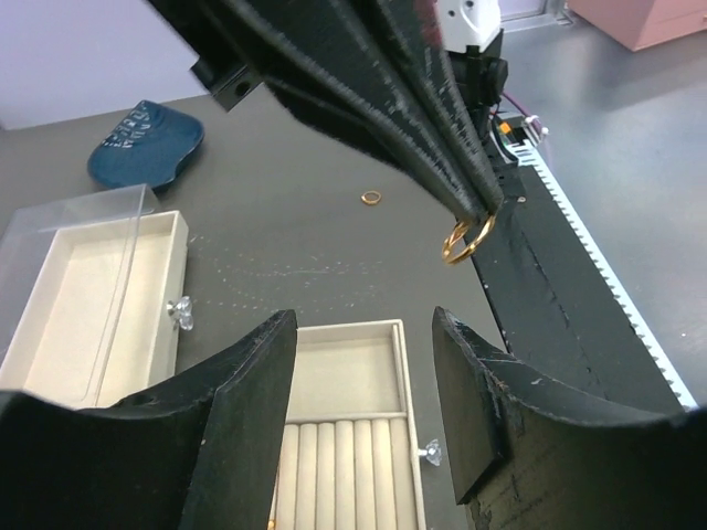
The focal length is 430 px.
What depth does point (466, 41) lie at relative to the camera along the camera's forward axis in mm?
420

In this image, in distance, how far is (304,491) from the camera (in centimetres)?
32.9

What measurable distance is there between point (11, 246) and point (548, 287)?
534 mm

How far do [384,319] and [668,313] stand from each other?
0.265m

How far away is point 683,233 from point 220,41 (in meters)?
0.498

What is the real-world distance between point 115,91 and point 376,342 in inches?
26.63

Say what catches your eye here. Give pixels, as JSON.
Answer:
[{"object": "clear lid", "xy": [95, 293]}]

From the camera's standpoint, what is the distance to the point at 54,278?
436 millimetres

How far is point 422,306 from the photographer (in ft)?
1.423

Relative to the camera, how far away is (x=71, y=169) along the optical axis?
0.631m

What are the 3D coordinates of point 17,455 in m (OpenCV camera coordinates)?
(-0.029, 0.016, 0.036)

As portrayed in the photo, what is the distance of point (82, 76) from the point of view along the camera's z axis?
724 mm

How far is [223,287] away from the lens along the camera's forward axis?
47.3cm

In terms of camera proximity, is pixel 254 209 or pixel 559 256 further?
pixel 254 209

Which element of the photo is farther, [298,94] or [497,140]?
[497,140]

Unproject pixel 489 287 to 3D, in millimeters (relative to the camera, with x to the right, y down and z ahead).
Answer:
(132, 22, 436)

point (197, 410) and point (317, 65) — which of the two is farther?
point (317, 65)

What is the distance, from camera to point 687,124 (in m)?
0.548
